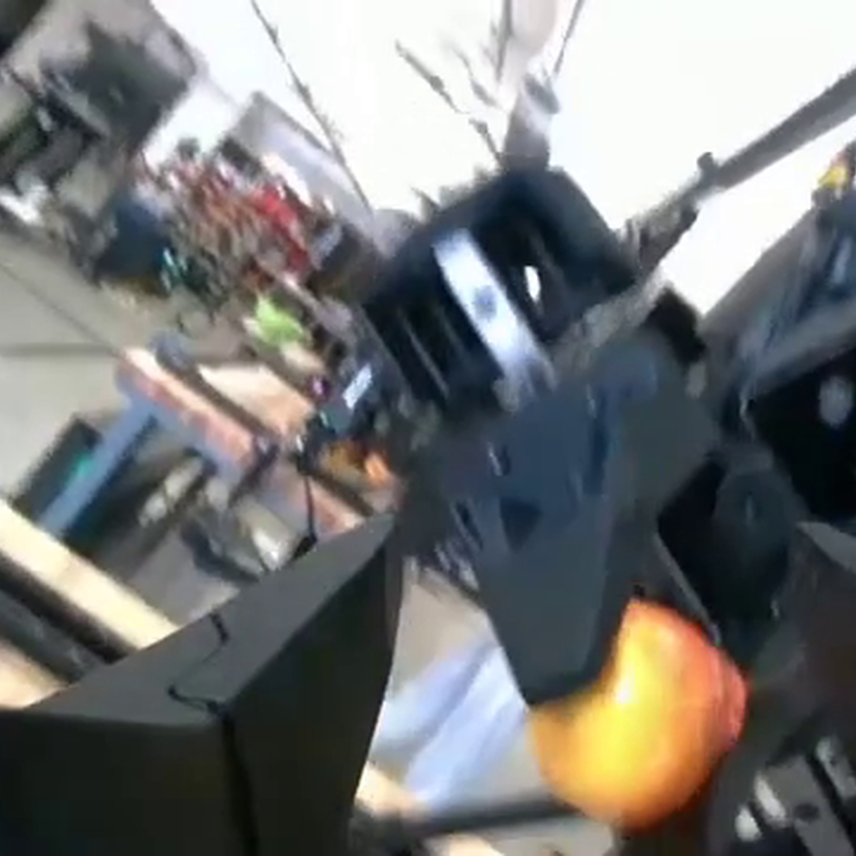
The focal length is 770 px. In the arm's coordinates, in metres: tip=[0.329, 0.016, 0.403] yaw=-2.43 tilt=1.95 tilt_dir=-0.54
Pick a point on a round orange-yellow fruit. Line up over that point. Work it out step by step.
Round orange-yellow fruit: at (633, 738)
Going straight down, the gripper lands at: (538, 652)
Offset right in the image ≈ 0.018 m
Offset up in the image ≈ 0.004 m
Image right, in the arm's axes = (cos(yaw), sin(yaw)) = (cos(-2.43), sin(-2.43)) = (-0.757, -0.653)
Image up, in the arm's axes = (-sin(yaw), cos(yaw)) = (0.653, -0.757)
Move = offset right × image right + offset up × image up = 0.018 × (-0.757, -0.653) + 0.004 × (0.653, -0.757) = (-0.011, -0.015) m
Target = tip + move = (0.329, 0.016) + (-0.011, -0.015) = (0.318, 0.001) m
Distance to move = √((-0.011)² + (-0.015)²) = 0.019 m
Lined up to begin with (within 0.02 m)? 0.019 < 0.02, so yes
